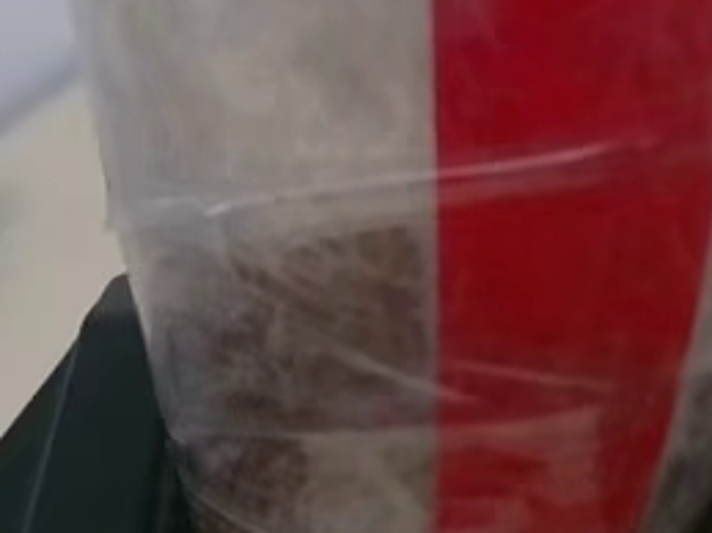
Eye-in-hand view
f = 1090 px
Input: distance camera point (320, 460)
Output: 0.061 meters
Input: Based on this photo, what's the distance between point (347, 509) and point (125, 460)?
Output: 0.013 meters
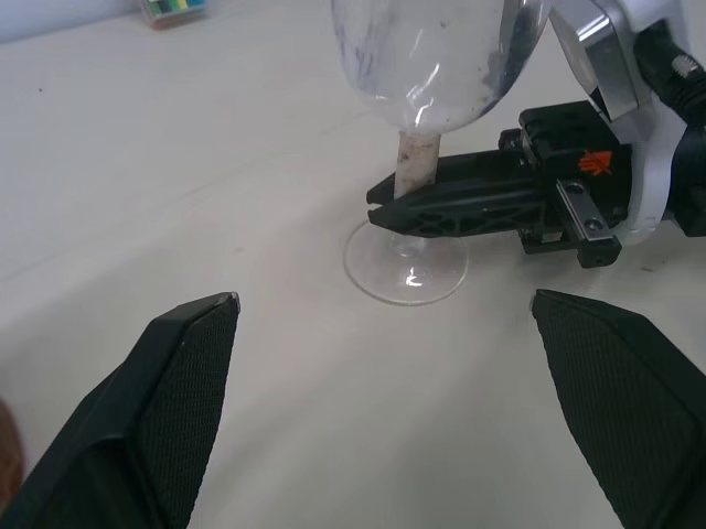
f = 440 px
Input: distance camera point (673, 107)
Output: 0.127 meters
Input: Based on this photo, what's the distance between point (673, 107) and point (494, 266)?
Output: 0.117 meters
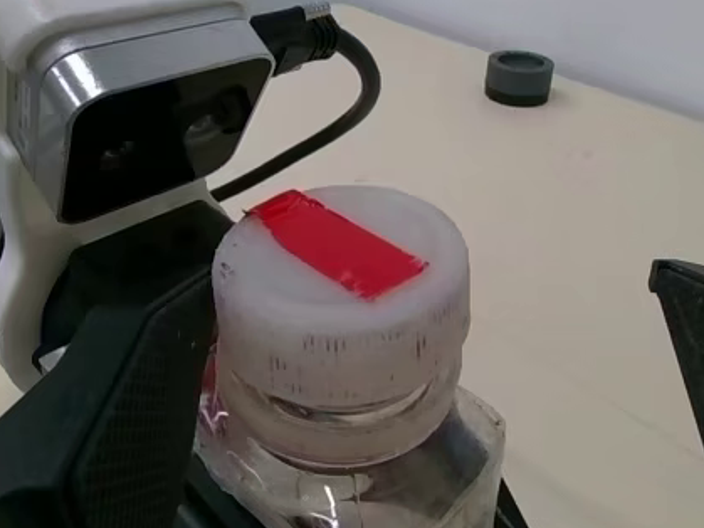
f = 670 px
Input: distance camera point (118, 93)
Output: 0.110 meters
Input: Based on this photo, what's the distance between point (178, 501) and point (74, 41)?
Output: 0.077 meters
